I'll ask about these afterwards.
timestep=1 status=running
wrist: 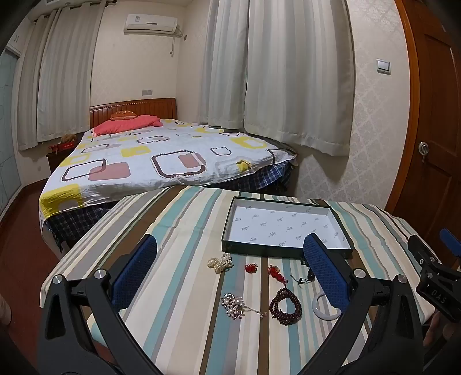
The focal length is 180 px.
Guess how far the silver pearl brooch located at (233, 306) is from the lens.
Approximately 265 mm
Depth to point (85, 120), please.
Approximately 1691 mm
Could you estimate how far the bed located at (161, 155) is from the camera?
Approximately 872 mm
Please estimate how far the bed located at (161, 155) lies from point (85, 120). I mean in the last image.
Approximately 1963 mm
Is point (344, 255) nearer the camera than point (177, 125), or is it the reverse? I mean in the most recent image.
Point (344, 255)
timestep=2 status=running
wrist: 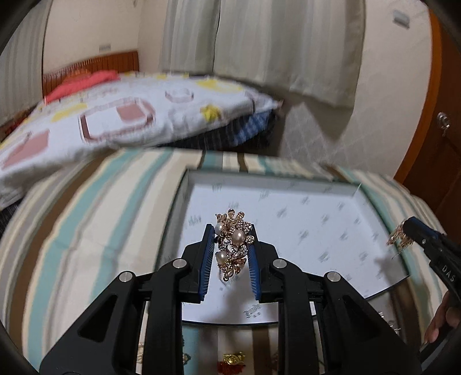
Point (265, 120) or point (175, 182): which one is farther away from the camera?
Point (265, 120)
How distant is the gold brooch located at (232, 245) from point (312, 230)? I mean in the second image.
Approximately 172 mm
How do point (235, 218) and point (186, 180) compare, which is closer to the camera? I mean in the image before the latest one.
Point (235, 218)
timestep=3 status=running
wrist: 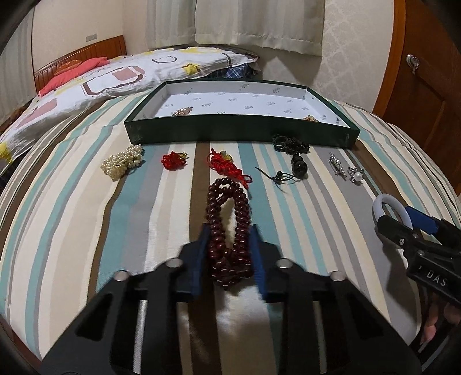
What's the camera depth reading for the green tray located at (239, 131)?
Approximately 209 mm
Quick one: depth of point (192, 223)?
Approximately 137 mm
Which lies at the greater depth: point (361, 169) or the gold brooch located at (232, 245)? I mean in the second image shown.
Point (361, 169)
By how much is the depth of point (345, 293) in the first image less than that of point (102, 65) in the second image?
1354 mm
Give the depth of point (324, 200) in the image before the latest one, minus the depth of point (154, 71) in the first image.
-1879 mm
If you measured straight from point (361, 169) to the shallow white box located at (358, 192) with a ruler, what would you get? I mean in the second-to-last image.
Approximately 610 mm
